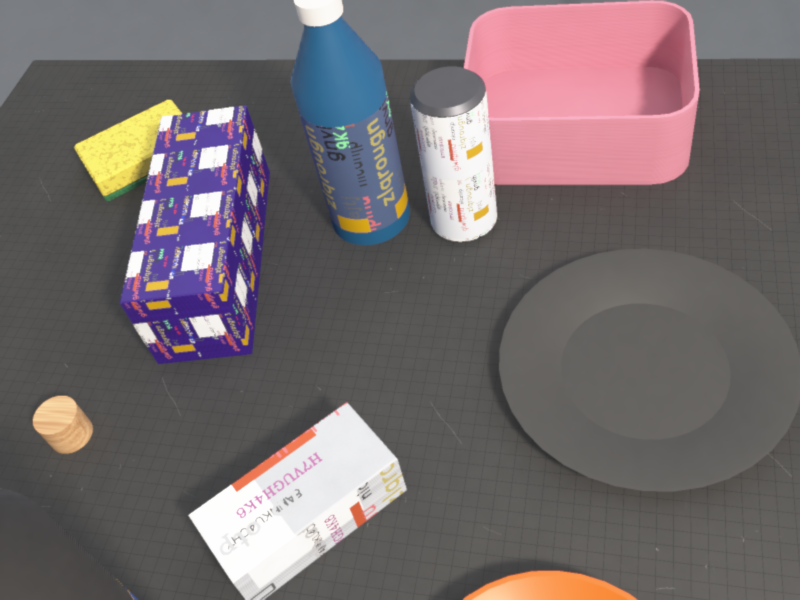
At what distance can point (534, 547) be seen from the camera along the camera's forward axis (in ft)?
1.754

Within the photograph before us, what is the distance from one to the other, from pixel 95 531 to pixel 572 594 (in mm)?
312

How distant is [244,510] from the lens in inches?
20.89

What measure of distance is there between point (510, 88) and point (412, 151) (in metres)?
0.113

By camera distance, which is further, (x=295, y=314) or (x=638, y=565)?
(x=295, y=314)

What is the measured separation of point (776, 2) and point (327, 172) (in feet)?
6.301

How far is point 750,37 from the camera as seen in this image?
2110 millimetres

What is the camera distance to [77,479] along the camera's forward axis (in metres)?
0.612

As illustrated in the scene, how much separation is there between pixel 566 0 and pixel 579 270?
1.858 meters

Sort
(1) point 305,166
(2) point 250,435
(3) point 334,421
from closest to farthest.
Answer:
(3) point 334,421, (2) point 250,435, (1) point 305,166

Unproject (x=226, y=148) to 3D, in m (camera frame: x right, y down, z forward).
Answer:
(-0.136, -0.119, 0.692)

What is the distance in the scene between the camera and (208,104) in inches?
33.75

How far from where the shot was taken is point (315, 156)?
2.143 feet

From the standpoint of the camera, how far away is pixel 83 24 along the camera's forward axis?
101.75 inches

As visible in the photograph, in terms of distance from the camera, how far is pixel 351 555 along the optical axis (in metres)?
0.549

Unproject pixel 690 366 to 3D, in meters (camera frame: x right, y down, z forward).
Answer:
(0.195, 0.045, 0.593)

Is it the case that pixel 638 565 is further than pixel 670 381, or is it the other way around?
pixel 670 381

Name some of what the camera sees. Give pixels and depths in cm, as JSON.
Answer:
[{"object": "box", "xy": [199, 238], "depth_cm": 63.4}, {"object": "cylinder", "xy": [63, 424], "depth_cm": 61.0}]
